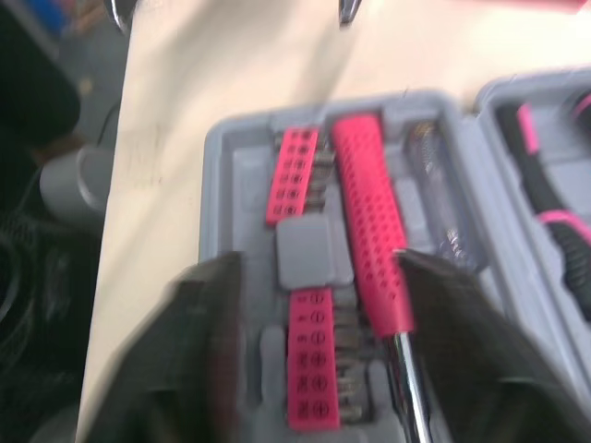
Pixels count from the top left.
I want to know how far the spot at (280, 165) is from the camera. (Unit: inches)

It's 6.4 in away.

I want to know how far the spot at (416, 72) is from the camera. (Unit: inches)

It's 7.9 in away.

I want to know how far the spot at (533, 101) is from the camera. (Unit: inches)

It's 6.8 in away.

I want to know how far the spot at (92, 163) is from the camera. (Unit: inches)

It's 13.3 in away.

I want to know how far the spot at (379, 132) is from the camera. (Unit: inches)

It's 6.7 in away.

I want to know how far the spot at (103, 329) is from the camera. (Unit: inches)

It's 6.1 in away.

